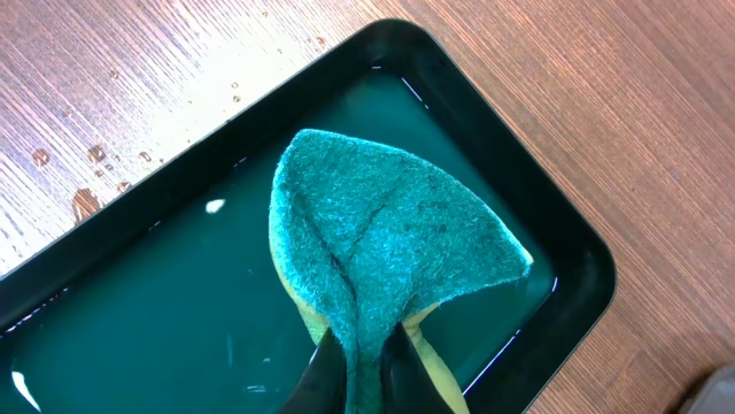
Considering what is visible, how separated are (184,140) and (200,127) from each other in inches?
0.44

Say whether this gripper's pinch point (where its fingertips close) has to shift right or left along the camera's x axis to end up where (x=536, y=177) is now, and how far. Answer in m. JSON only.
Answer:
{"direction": "right", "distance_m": 0.088}

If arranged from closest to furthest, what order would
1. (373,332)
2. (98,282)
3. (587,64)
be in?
1. (373,332)
2. (98,282)
3. (587,64)

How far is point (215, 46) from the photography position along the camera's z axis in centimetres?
20.8

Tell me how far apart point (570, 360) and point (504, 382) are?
63 mm

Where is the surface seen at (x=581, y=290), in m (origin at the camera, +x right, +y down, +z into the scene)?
(0.115, 0.044, 0.200)

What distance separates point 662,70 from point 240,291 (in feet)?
1.087

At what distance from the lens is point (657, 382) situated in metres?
0.232

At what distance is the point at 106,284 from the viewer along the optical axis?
6.82 inches

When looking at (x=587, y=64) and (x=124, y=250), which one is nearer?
(x=124, y=250)

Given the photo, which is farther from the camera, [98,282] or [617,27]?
[617,27]

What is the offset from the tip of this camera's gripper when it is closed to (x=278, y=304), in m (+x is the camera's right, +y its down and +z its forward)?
(-0.045, 0.015, 0.094)

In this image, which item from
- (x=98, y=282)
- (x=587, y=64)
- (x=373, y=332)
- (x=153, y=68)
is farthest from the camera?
(x=587, y=64)

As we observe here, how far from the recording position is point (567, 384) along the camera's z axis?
0.219 meters

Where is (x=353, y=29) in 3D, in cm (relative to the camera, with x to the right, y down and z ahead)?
(-1.0, -10.9, 22.7)

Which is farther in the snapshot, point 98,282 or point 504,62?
point 504,62

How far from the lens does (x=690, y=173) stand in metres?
0.266

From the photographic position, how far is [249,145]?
18.7 cm

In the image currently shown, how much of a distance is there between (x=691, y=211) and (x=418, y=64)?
0.224 metres

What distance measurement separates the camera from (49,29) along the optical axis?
19.1 centimetres

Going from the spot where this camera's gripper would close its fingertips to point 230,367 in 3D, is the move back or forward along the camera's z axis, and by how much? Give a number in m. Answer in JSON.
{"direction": "forward", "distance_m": 0.085}

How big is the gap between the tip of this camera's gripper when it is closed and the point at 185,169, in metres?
0.116

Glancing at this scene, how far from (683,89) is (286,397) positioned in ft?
1.137

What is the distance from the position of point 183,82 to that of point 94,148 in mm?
56

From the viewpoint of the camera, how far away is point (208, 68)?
0.205 meters

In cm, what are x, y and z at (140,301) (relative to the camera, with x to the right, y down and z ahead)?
(-10.9, 4.4, 17.6)

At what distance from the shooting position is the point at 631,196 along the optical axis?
0.251m
